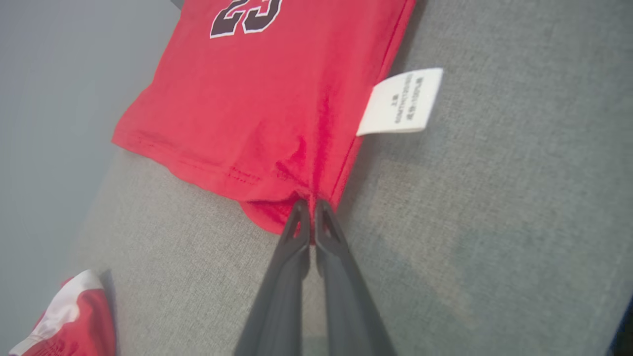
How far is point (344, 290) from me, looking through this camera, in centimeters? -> 6.4cm.
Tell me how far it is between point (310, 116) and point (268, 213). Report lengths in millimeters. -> 61mm.
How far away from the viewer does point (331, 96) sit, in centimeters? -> 14.3cm.
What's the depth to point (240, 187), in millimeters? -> 151mm.
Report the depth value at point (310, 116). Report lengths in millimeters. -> 143mm.
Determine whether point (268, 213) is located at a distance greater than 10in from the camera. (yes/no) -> No.
